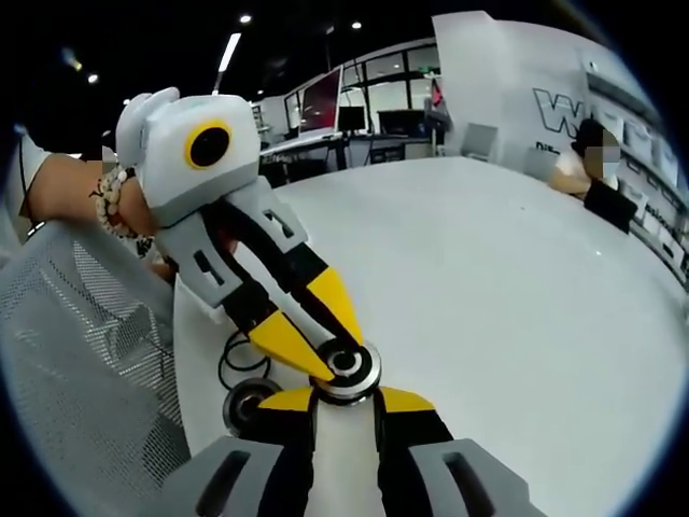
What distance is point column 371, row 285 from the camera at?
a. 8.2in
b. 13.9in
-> a.
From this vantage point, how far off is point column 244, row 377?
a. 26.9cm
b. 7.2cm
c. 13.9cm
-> c.
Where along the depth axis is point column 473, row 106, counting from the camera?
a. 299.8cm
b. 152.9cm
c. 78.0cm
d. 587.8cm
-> b.
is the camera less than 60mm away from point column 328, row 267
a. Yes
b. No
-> b.
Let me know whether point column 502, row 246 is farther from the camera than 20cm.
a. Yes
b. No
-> a.
